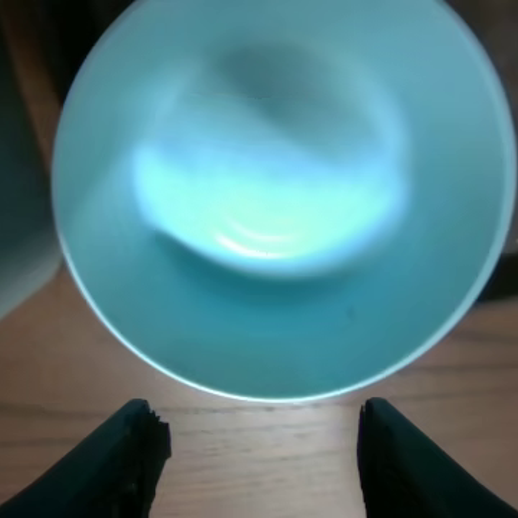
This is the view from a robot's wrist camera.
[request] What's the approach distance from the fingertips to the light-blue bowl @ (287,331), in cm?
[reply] 6.8cm
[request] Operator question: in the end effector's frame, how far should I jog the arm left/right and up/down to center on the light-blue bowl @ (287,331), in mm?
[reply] 14mm right; 24mm down
